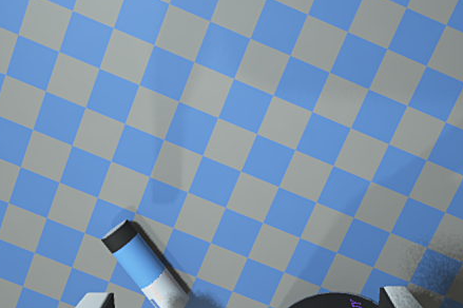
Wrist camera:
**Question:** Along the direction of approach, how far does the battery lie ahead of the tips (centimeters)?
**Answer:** 3.6 cm

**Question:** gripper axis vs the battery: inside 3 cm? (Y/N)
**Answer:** N

